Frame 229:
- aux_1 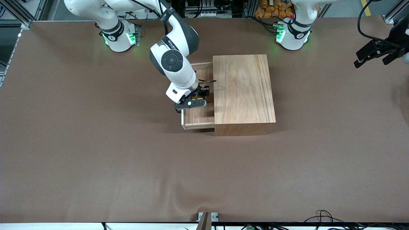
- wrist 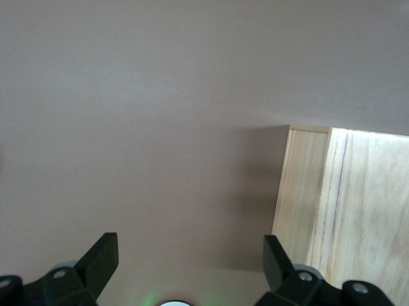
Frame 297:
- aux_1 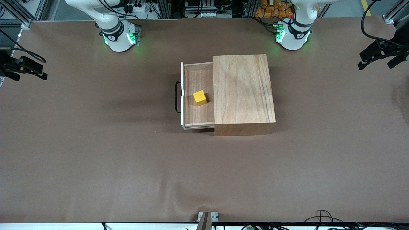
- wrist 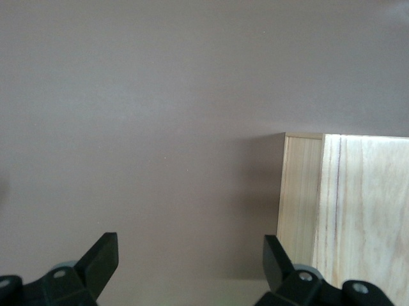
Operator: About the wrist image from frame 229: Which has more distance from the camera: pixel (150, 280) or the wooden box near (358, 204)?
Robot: Pixel (150, 280).
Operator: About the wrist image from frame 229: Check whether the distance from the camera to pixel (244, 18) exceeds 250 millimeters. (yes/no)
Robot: Yes.
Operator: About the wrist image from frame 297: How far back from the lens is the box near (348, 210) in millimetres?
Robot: Approx. 444 millimeters.
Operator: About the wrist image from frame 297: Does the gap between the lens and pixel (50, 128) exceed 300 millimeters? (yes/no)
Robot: Yes.
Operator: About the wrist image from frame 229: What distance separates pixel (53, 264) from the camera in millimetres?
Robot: Approx. 663 millimeters.
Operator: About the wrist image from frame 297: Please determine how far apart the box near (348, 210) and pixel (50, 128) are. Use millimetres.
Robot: Approx. 701 millimeters.
